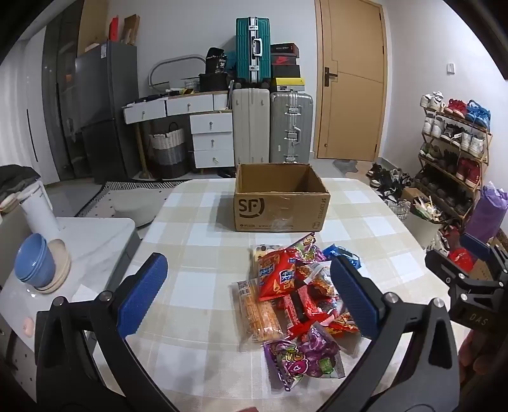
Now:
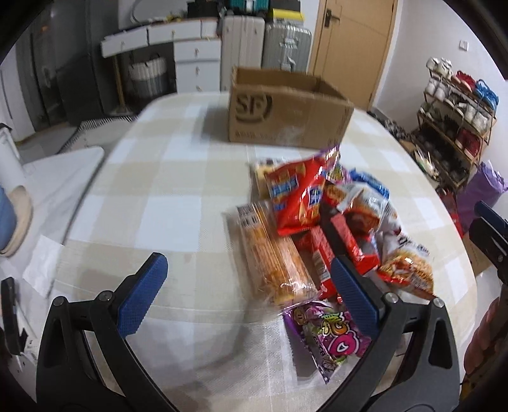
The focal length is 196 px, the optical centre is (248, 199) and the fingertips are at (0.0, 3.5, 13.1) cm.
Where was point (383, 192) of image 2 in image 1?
[353, 262]
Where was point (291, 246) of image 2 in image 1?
[268, 307]
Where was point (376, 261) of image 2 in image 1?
[331, 315]
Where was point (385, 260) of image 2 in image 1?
[340, 314]
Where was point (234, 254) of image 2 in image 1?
[236, 311]
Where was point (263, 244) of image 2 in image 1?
[251, 305]
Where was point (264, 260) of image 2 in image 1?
[250, 314]
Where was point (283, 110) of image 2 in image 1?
[273, 207]
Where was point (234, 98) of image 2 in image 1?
[236, 201]
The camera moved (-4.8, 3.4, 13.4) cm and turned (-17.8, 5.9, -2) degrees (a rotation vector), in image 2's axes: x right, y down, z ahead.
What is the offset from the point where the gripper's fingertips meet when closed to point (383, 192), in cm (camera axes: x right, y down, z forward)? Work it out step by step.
Same point in image 1: (353, 262)
Lens distortion: too large to triangulate
Estimated depth ~ 26.4 cm
Right of the camera ~ 22.0 cm
Down from the camera ~ -1.1 cm
Offset = (right, down, depth) - fingertips = (22.0, -1.1, 26.4) - (0.0, 3.5, 13.1) = (22.0, -4.6, 13.3) cm
Would the fingertips close on that exact spot? no
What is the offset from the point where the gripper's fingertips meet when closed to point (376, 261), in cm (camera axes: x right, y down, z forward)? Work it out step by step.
Same point in image 1: (331, 315)
Lens distortion: too large to triangulate
Estimated depth ~ 17.1 cm
Right of the camera ~ 13.9 cm
Down from the camera ~ 6.8 cm
Offset = (right, down, depth) - fingertips = (13.9, 6.8, 17.1) - (0.0, 3.5, 13.1) = (13.9, 3.3, 4.0) cm
Would the fingertips close on that exact spot? no
